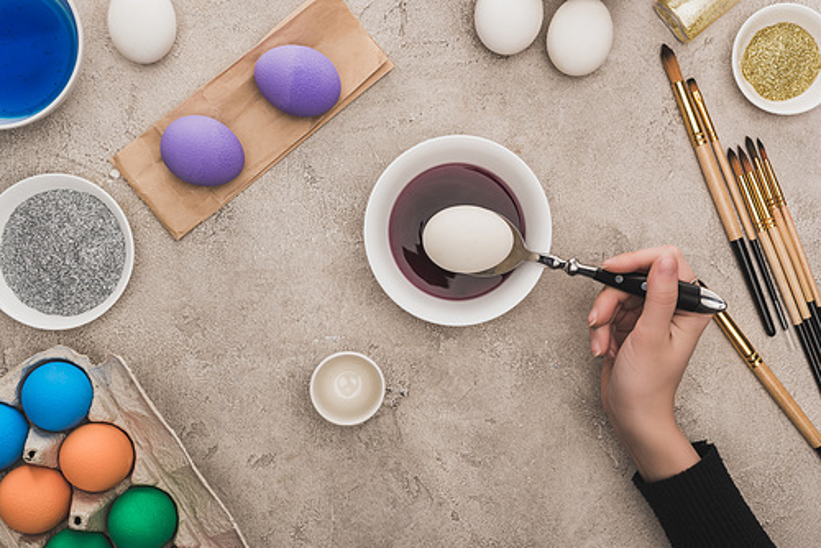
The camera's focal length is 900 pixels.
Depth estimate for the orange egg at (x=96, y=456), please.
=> 55.2 cm.
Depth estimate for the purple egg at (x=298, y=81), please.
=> 57.0 cm.
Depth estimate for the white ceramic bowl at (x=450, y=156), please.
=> 57.2 cm.
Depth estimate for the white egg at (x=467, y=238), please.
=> 53.2 cm.
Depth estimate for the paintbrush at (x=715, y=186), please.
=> 61.0 cm.
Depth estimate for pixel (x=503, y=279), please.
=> 57.4 cm.
